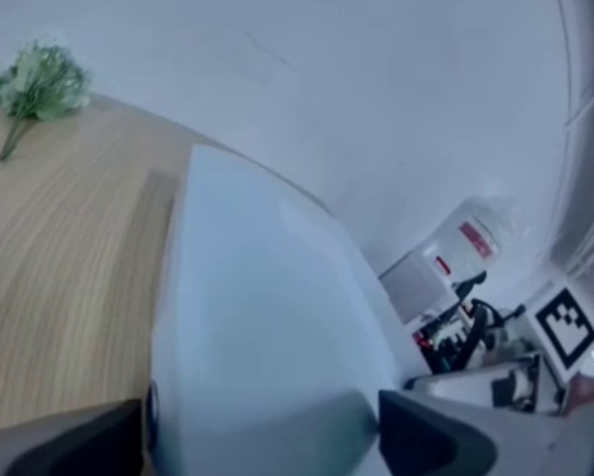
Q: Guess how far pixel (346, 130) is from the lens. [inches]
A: 25.0
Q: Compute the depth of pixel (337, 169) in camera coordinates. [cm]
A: 70.3
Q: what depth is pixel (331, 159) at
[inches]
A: 26.6
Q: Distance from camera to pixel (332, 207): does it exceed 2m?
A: no
